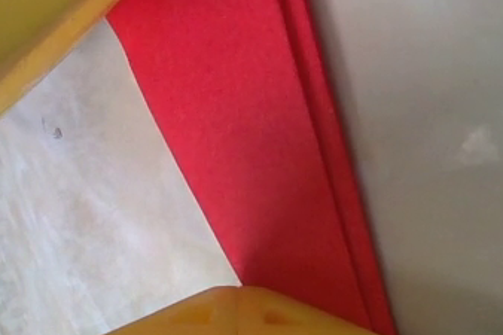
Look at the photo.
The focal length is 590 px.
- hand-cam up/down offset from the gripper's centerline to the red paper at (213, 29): 4.4 centimeters up
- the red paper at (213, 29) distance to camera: 8.4 centimeters
